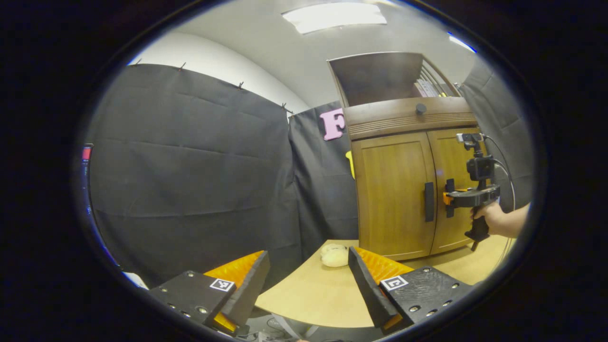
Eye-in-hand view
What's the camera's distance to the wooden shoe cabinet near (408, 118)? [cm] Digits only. 37.3
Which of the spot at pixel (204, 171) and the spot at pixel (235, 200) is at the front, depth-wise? spot at pixel (204, 171)
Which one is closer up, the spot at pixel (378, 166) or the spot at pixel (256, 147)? spot at pixel (378, 166)
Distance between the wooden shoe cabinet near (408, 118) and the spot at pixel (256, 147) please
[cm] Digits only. 103.5
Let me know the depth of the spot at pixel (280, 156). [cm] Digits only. 131.7
